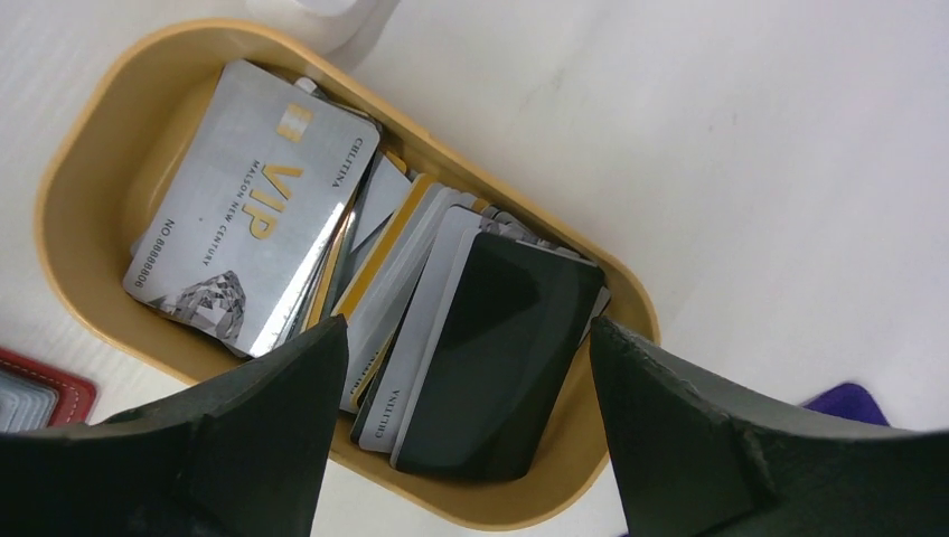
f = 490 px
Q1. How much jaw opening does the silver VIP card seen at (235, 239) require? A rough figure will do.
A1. about 2 in

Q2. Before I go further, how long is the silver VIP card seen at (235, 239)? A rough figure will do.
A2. about 3 in

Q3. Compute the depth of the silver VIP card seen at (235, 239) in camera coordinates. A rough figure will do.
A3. about 6 in

